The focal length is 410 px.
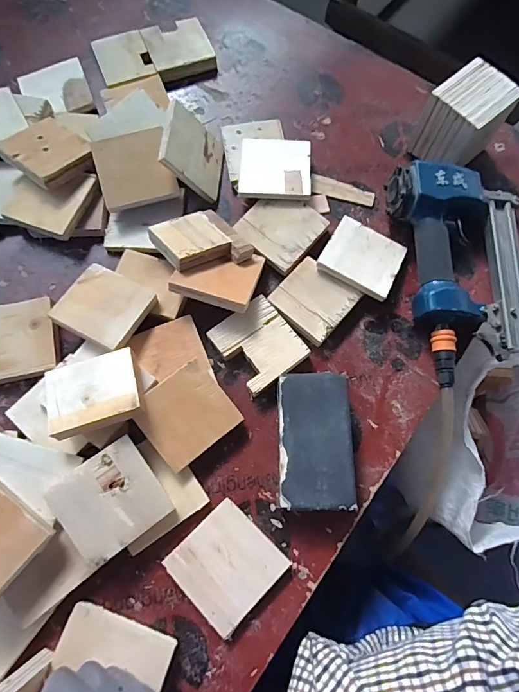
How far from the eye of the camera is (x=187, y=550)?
0.406m

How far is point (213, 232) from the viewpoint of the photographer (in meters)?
0.487

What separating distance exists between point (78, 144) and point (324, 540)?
0.538 metres

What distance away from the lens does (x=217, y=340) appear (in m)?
0.470

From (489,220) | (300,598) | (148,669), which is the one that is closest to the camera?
(148,669)

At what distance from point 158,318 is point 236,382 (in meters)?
0.116

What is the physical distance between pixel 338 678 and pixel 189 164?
52.6cm

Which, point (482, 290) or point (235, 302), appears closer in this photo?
point (235, 302)

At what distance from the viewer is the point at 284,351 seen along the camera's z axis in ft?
1.516

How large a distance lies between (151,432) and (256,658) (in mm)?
235

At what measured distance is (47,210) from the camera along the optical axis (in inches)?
19.41

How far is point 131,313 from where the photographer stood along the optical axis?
0.456 metres

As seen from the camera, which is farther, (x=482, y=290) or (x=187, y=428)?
(x=482, y=290)

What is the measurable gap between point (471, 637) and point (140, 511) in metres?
0.290

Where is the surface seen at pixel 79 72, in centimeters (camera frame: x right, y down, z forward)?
(-25.4, -38.7, 58.3)

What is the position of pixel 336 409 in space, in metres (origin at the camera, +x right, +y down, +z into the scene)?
(0.079, 0.066, 0.427)

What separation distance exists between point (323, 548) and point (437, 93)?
0.532 m

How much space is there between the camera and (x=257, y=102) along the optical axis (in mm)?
592

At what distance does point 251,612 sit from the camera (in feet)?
1.304

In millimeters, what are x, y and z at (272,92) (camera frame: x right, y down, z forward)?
(18, -367, 598)

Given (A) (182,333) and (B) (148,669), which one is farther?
(A) (182,333)

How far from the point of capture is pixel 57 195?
49.7cm

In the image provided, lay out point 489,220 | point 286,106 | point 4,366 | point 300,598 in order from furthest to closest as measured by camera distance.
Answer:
point 286,106
point 489,220
point 4,366
point 300,598
